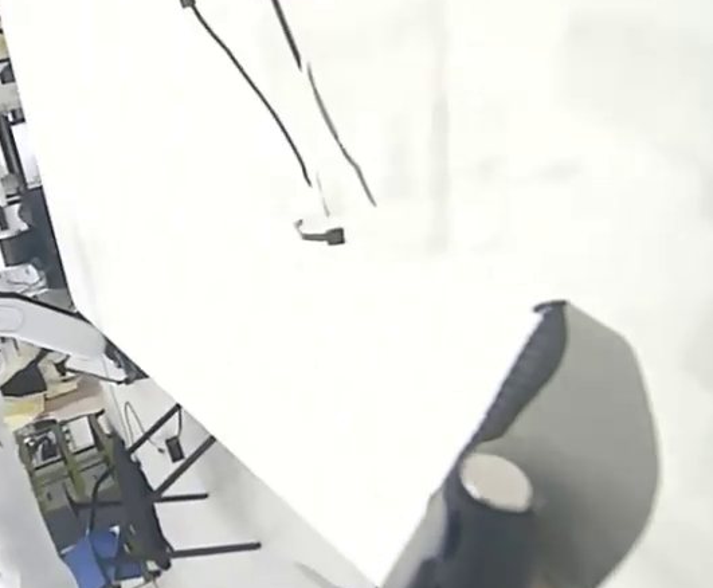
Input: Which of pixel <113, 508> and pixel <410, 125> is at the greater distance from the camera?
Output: pixel <113, 508>
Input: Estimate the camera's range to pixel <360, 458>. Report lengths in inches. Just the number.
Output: 11.6
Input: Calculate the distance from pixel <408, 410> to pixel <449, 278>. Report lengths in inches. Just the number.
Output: 2.5
